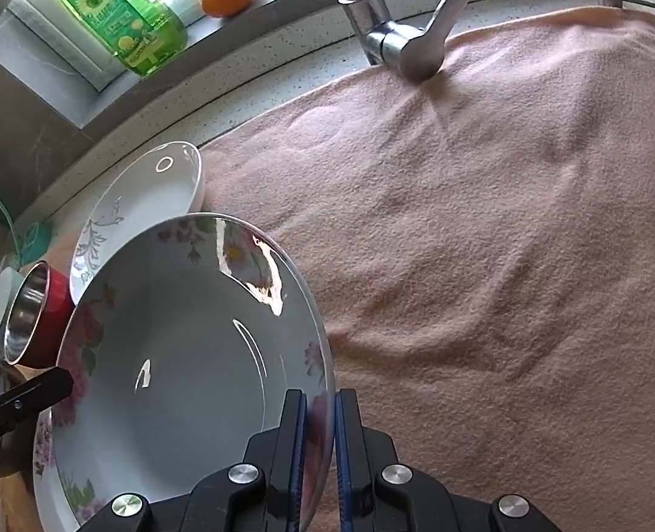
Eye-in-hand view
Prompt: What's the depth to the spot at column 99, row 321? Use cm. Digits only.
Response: 18.8

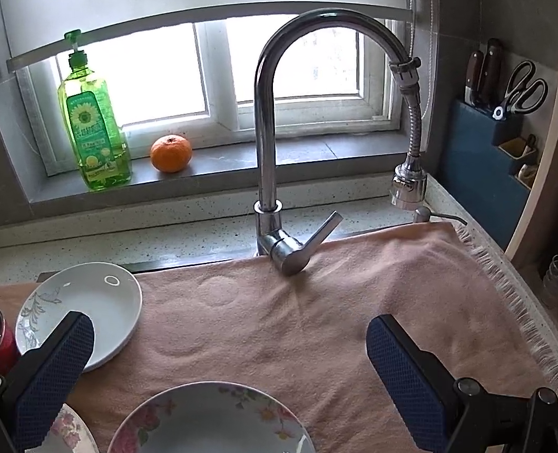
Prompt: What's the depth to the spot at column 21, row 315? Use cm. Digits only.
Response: 31.2

